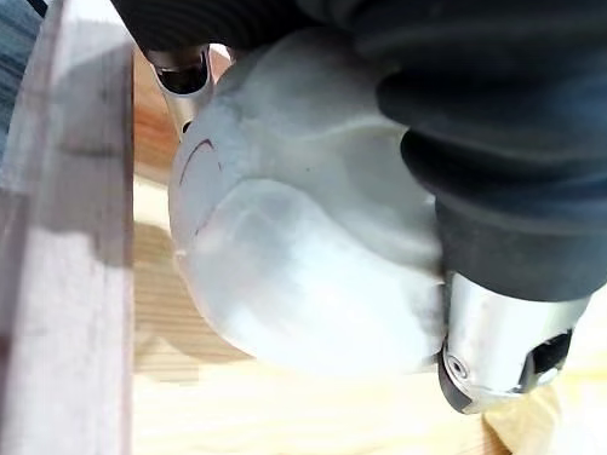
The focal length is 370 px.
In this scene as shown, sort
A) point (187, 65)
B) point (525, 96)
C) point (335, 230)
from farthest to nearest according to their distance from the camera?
point (187, 65) > point (335, 230) > point (525, 96)

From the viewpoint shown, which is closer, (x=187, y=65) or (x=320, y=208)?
(x=320, y=208)

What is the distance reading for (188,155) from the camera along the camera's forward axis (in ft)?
0.306

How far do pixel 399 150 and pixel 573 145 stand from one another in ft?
0.099

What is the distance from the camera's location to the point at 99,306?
0.338 ft

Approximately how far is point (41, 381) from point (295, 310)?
2.55 inches

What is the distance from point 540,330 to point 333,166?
0.054m

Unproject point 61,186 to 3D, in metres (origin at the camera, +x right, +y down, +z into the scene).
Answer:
(-0.072, -0.012, 0.110)

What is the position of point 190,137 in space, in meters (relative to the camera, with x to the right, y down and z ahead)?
(-0.028, -0.023, 0.094)

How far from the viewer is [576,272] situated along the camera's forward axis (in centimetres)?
6.4

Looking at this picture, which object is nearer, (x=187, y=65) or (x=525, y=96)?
(x=525, y=96)

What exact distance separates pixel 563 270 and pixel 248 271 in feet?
0.197

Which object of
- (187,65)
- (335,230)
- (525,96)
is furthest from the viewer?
(187,65)

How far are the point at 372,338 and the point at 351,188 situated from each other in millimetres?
35

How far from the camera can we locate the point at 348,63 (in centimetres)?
7.3

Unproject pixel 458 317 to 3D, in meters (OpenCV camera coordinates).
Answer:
(0.035, 0.020, 0.081)

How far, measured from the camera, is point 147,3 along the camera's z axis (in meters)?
0.084

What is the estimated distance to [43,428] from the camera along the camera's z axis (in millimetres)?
82

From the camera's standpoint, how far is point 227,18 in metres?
0.084

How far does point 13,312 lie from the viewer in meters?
0.092

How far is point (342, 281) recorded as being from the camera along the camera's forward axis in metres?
0.078

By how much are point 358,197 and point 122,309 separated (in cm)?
7.8
